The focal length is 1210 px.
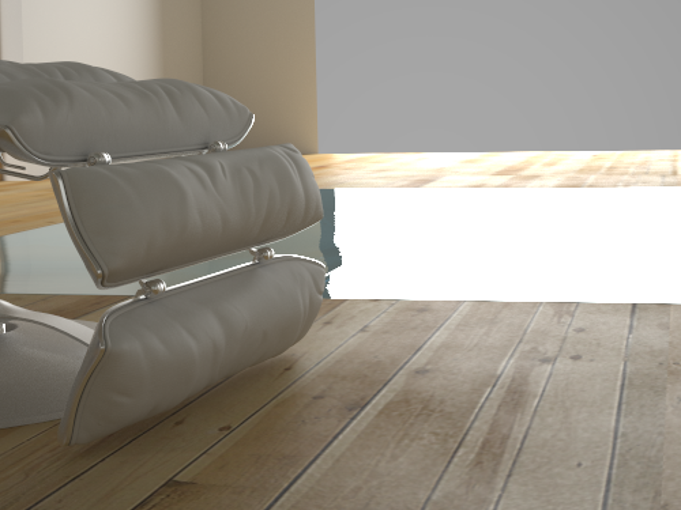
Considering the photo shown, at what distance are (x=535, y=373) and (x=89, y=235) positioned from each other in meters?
0.63

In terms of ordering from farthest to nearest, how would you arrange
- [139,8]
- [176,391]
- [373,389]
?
[139,8] → [373,389] → [176,391]

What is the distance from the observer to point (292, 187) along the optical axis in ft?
5.29

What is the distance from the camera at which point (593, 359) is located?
5.42ft

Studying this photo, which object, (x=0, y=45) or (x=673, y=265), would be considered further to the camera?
(x=0, y=45)

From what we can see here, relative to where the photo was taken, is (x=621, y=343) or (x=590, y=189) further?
(x=590, y=189)

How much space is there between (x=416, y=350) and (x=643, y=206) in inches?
84.2

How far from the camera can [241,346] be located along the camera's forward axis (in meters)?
1.51

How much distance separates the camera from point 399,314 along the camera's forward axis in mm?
2030

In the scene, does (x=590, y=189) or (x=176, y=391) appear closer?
(x=176, y=391)

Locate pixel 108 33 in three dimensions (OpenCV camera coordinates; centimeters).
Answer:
(-121, -116, 635)

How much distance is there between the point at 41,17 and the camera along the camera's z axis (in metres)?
5.70

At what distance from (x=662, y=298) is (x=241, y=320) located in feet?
2.97

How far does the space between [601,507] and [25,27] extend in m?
4.96

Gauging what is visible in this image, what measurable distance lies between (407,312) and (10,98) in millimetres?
920

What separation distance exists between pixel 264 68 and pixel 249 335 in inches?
239

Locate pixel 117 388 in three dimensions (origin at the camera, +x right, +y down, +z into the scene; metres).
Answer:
(-0.23, 0.13, 1.28)

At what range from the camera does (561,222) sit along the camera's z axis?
3320 millimetres

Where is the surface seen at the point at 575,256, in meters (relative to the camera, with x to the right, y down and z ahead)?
(0.52, 0.00, 2.65)

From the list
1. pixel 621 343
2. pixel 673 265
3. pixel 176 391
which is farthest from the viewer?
pixel 673 265

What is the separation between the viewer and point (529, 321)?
1.93 m

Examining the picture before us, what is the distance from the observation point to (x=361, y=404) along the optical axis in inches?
57.7

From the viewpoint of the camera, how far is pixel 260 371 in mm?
1655
